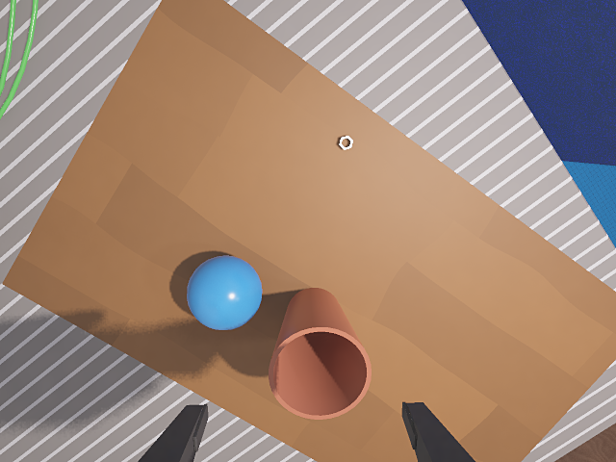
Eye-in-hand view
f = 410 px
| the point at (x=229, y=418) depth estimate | 37.3cm |
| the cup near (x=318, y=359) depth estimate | 32.2cm |
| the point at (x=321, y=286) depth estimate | 34.6cm |
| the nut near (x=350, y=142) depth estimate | 31.5cm |
